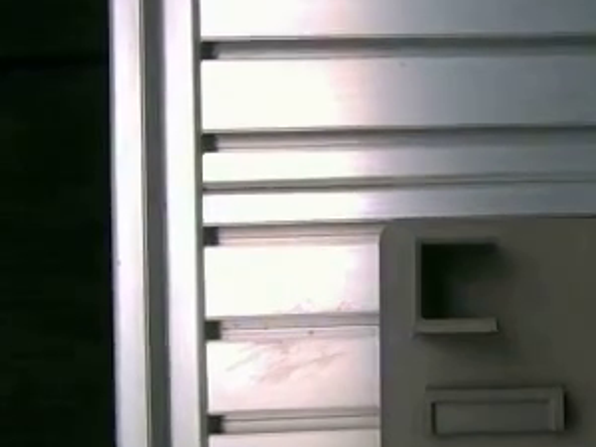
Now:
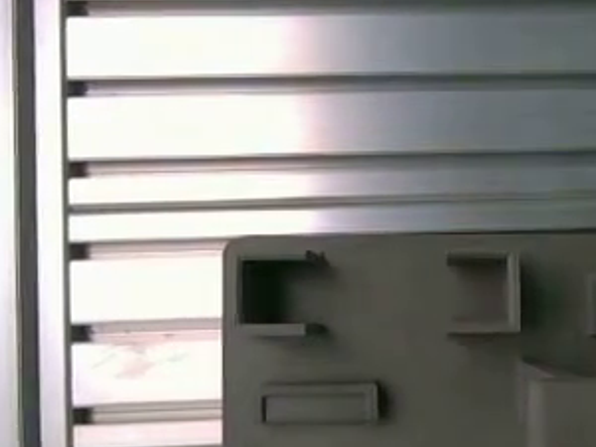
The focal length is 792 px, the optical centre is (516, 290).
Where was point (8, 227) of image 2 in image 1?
[135, 210]
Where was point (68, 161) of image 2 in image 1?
[200, 135]
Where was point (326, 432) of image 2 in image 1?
[499, 443]
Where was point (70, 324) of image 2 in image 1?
[204, 320]
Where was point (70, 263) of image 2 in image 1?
[204, 251]
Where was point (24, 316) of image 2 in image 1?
[153, 312]
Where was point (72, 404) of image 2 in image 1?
[207, 411]
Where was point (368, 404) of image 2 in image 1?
[552, 411]
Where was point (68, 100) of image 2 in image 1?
[201, 65]
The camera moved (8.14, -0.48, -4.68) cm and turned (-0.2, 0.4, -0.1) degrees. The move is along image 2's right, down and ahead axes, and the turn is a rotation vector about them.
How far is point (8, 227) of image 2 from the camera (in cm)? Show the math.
Same point in image 1: (135, 210)
Lens distortion: too large to triangulate
Estimated depth ≈ 37.6 cm
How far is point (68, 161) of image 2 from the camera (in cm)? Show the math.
Same point in image 1: (200, 135)
Lens distortion: small
Corrected for the turn = (200, 135) rotated by (0.2, -0.4, 0.1) degrees = (194, 131)
Parallax in x = 194 - 68 = 126 px
Pixels from centre = 194 - 516 = -322 px
Depth = (focal length × move right - pixels from centre × move ahead) / parallax = (792 × 8.14 - (-322) × (-4.68)) / 126 = (6446.88 - 1506.96) / 126 = 4939.92 / 126 = 39.2 cm
